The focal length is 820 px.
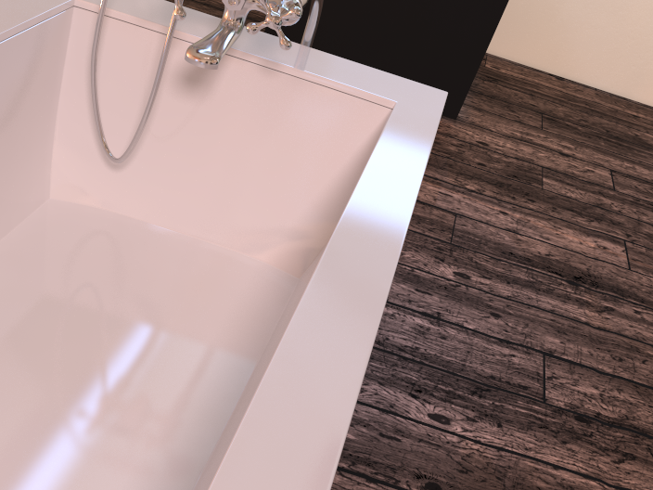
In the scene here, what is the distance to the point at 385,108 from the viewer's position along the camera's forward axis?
152 cm

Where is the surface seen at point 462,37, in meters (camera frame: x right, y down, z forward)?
(0.53, -0.81, 3.21)

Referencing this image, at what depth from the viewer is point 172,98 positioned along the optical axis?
158cm

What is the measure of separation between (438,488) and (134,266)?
76cm

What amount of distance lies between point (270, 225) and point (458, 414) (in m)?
0.64

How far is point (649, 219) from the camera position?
3.05 meters

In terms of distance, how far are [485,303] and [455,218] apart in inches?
17.7

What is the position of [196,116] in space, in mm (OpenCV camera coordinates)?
(-249, -245, 1584)

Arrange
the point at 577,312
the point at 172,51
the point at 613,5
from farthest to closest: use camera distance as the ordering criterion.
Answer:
the point at 613,5 → the point at 577,312 → the point at 172,51

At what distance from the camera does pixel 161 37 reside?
5.06 ft

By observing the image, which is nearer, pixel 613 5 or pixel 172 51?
pixel 172 51

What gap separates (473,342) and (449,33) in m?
1.55

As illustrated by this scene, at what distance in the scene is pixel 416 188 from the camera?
4.03 ft

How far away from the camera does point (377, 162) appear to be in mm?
1270

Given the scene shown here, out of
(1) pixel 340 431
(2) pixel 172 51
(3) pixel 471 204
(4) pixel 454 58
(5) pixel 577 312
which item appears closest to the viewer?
(1) pixel 340 431

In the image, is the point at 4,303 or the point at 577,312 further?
the point at 577,312

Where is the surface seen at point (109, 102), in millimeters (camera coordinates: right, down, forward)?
(-416, -274, 1600)

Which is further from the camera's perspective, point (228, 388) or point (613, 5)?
point (613, 5)

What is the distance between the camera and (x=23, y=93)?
4.80ft

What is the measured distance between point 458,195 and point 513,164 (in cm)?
46

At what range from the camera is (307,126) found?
1.56 metres

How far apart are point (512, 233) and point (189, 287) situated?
1.45 meters

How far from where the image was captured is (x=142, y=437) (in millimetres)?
1197
